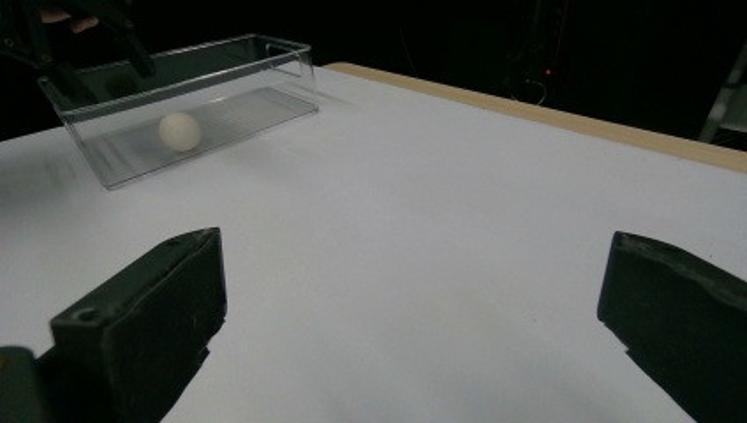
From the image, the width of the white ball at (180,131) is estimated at 42 mm.
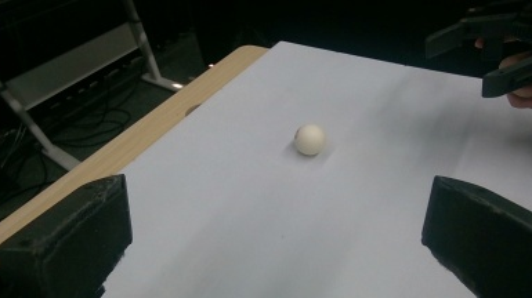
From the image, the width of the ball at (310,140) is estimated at 39 mm.
